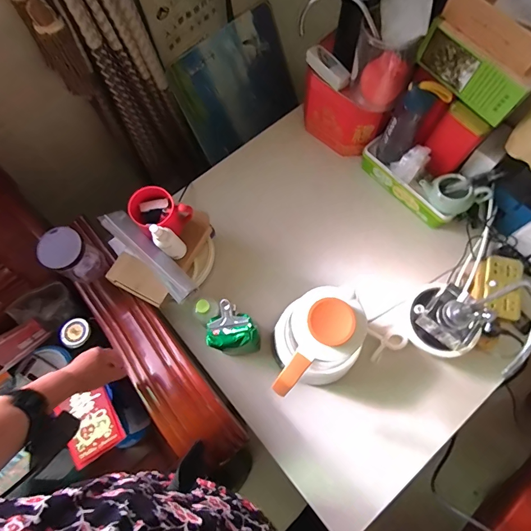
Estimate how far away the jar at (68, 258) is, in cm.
76.6
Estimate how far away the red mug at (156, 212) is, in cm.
72.6
